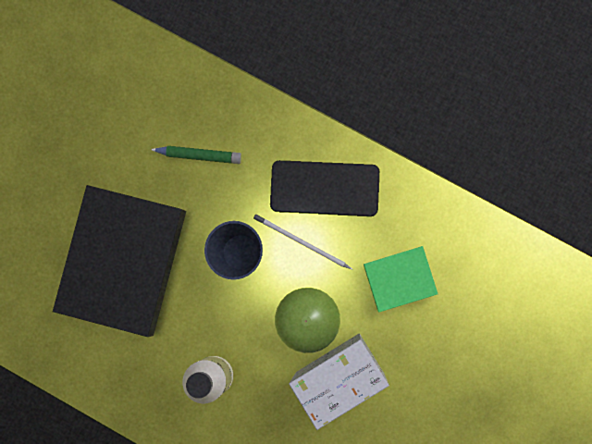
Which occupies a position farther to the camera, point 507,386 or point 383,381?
point 507,386

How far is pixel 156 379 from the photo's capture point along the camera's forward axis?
4.101 feet

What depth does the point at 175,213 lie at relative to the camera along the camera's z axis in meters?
1.227

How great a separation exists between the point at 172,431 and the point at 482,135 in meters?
1.108

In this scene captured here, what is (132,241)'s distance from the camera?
1.227 metres

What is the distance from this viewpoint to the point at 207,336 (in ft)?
4.102

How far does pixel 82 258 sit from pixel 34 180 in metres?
0.136

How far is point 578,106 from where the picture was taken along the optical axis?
81.44 inches

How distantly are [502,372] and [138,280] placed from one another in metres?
0.483

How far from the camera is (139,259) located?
1.225m

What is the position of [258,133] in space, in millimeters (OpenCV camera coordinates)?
(-50, -117, 1265)

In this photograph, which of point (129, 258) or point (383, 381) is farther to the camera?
point (129, 258)

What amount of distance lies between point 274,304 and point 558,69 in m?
1.113

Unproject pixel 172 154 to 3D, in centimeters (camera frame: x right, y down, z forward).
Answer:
(-16.3, -9.0, 125.5)

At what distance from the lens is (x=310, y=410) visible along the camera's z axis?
1083mm

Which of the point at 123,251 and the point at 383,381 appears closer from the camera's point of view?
the point at 383,381

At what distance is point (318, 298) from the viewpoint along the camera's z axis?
3.875 feet
